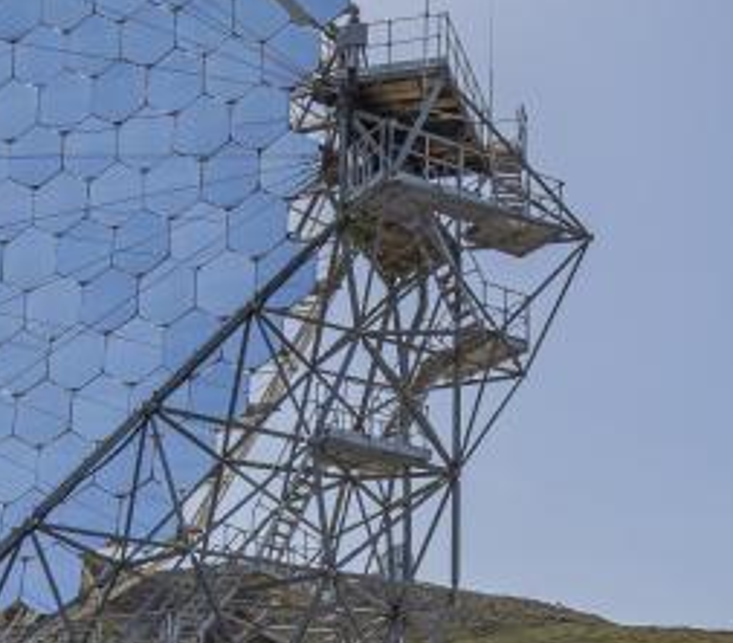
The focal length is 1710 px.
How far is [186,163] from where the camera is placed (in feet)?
82.3

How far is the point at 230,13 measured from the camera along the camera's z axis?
84.6ft

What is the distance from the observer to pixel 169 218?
983 inches

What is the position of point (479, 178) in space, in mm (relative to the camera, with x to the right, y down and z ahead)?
(1749, -2244, 27243)

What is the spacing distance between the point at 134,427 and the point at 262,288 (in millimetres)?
2674

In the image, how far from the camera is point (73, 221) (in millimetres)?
25079

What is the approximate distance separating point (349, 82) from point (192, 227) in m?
3.54

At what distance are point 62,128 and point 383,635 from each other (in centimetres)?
975

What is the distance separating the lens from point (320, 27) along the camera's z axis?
86.0 feet

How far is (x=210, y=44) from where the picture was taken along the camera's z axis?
25.7 m

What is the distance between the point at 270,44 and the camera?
25.9 metres

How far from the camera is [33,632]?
962 inches

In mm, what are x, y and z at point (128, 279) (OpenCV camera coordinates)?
(-3450, -615, 24747)

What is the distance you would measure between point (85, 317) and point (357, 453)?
182 inches

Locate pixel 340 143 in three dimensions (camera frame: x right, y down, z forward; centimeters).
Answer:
(-41, -272, 2632)

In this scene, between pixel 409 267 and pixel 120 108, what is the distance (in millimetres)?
6018

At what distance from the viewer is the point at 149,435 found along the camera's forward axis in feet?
79.1

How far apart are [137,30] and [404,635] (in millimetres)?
10707
